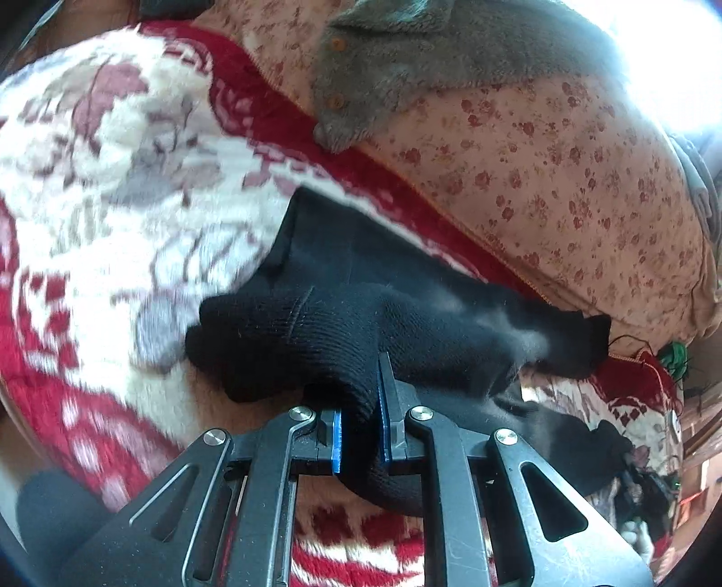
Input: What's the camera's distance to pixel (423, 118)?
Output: ~35.9 centimetres
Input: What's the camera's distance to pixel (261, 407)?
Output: ~13.9 centimetres
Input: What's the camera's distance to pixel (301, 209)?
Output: ~23.2 centimetres
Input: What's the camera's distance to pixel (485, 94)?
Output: ~33.7 centimetres
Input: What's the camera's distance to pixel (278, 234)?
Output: ~21.9 centimetres
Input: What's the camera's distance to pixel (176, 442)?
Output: ~10.6 centimetres
